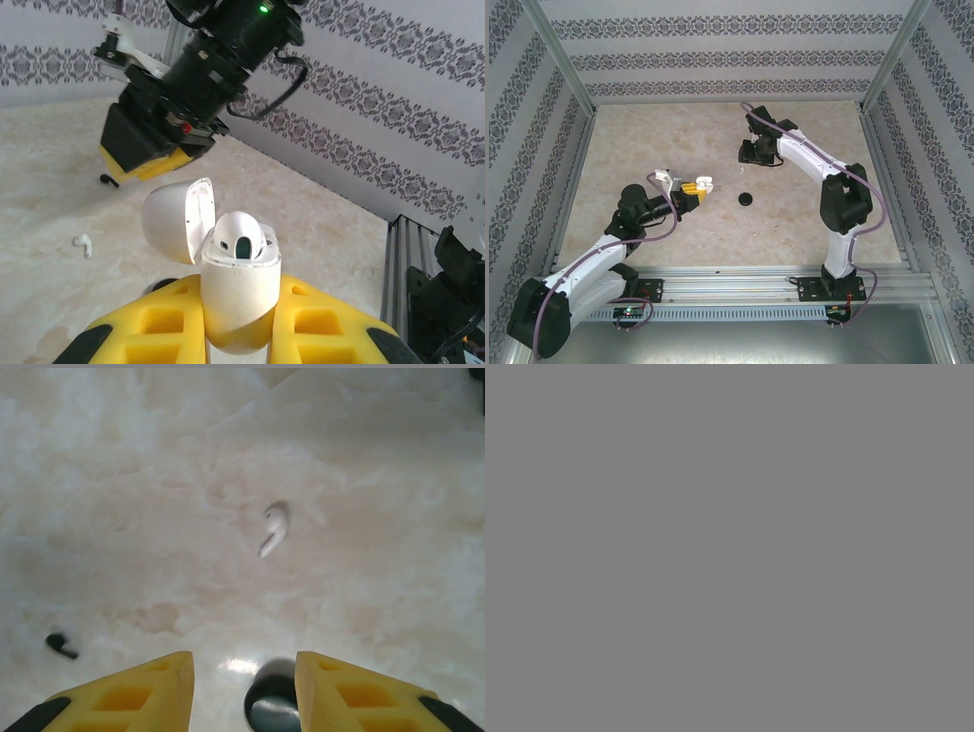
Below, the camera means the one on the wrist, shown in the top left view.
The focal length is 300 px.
does the camera sit more than 10 centimeters from the white charging case at pixel x=237, y=294
(yes/no)

no

Report the depth value at the seated earbud at pixel x=240, y=233. Roughly is fine. Tell me briefly.

I'd estimate 7 centimeters.

What's the z-distance of the surface at x=253, y=54 from the camera? Roughly is fine. Tell me briefly.

I'd say 24 centimeters.

Give me the depth of the surface at x=273, y=12. Roughly is fine. Tell me briefly.

Maybe 22 centimeters.

What's the as-the-crow-flies distance from the surface at x=253, y=54 to the seated earbud at pixel x=240, y=233? Roughly is fine. Tell me briefly.

It's about 20 centimeters.

What's the distance between the surface at x=391, y=331 and the white charging case at pixel x=237, y=294? Roughly is fine. Tell me briefly.

Just about 3 centimeters.

Quick one: depth of the surface at x=401, y=45? Roughly is fine. Tell me briefly.

The depth is 62 centimeters.

Depth check: which is nearer the camera, the surface at x=164, y=220 or the surface at x=101, y=166? Tell me briefly.

That's the surface at x=164, y=220.

